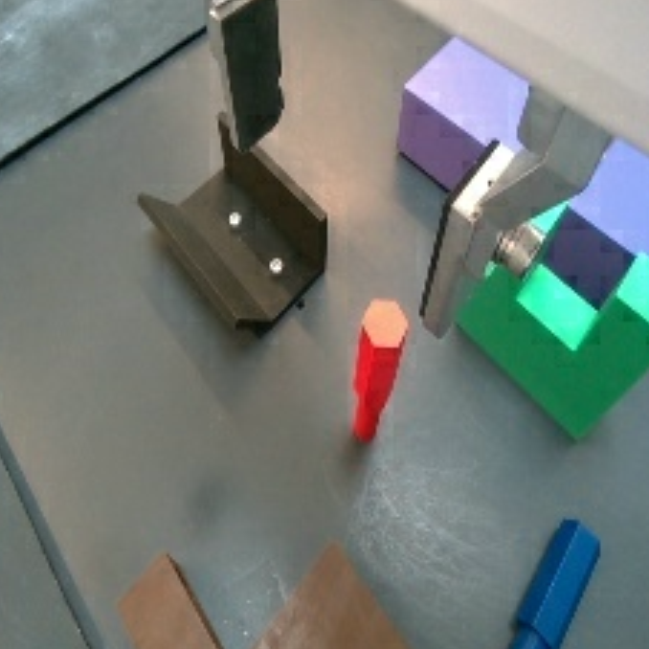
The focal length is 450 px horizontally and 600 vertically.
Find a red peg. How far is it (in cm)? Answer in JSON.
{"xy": [383, 328], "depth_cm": 21.6}
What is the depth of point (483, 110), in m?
0.352
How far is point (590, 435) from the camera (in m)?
0.296
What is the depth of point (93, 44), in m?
0.435
